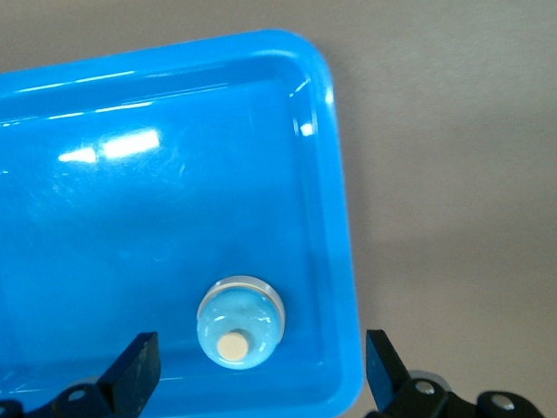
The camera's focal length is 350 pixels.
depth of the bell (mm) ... 225
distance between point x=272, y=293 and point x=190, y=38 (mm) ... 182
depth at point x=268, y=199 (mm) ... 246
